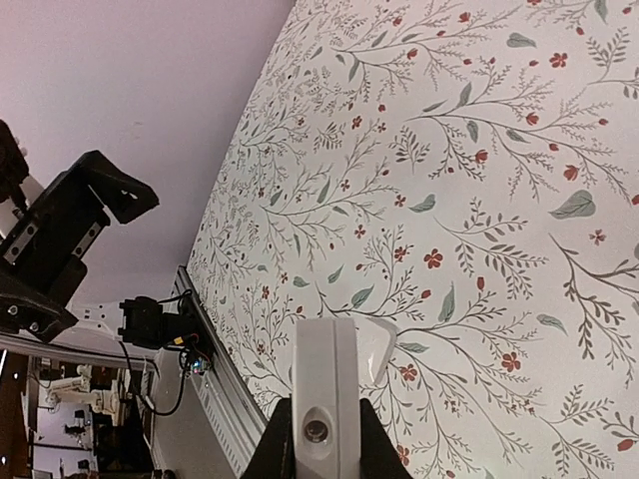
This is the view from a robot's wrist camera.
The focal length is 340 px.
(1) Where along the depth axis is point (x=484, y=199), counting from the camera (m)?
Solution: 0.242m
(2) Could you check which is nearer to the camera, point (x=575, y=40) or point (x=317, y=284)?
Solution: point (x=575, y=40)
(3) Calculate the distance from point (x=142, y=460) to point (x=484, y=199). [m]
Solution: 4.073m
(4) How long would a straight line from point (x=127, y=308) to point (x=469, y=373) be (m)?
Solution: 0.536m
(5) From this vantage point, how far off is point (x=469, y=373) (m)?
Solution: 0.220m
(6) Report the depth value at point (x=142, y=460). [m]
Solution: 2.784m
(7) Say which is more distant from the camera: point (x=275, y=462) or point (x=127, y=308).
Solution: point (x=127, y=308)
